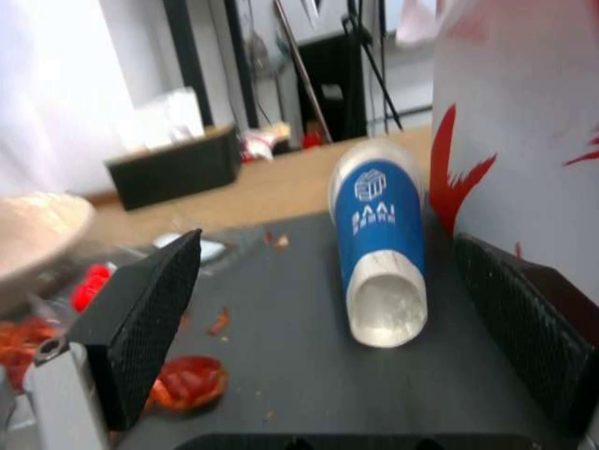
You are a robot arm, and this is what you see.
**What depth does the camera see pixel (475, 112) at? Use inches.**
The depth is 8.4 inches.

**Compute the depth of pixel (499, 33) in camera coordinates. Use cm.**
17.4 centimetres.

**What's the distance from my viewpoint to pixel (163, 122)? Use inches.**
23.1 inches or so.

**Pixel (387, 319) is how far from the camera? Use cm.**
It's roughly 21.4 centimetres from the lens.

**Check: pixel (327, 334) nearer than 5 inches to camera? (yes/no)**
no

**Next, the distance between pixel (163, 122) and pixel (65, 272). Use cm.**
26.3 centimetres or so.

